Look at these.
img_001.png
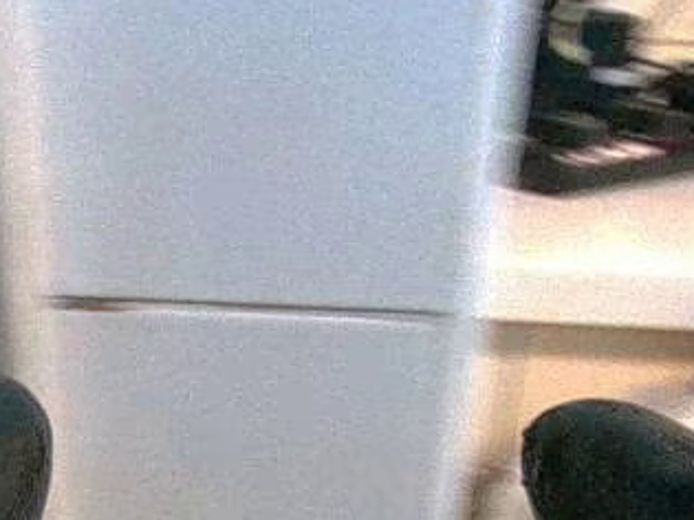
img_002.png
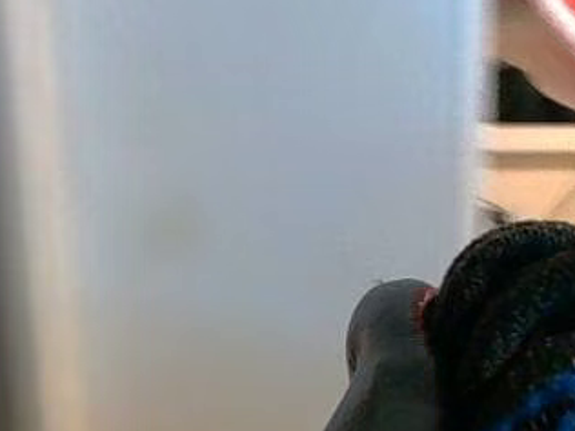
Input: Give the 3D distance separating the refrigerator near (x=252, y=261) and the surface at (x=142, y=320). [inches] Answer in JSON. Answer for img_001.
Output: {"answer_in": 1.6}
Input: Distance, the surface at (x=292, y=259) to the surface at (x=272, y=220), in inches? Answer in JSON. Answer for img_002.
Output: {"answer_in": 0.6}
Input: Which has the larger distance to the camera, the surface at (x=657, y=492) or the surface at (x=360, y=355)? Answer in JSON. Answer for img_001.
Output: {"answer": "surface at (x=360, y=355)"}
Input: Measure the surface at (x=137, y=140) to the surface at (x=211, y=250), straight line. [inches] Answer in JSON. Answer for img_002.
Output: {"answer_in": 1.6}
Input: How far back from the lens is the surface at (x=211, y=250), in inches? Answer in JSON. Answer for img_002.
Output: {"answer_in": 9.8}
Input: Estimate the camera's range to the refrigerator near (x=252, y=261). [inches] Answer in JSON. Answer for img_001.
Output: {"answer_in": 10.8}
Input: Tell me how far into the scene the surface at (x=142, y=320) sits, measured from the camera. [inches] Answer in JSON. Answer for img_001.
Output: {"answer_in": 10.9}
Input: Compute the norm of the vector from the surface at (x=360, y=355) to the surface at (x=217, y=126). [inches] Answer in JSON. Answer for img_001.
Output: {"answer_in": 3.3}
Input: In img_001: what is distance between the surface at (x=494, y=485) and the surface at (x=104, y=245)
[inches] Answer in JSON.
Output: {"answer_in": 7.3}
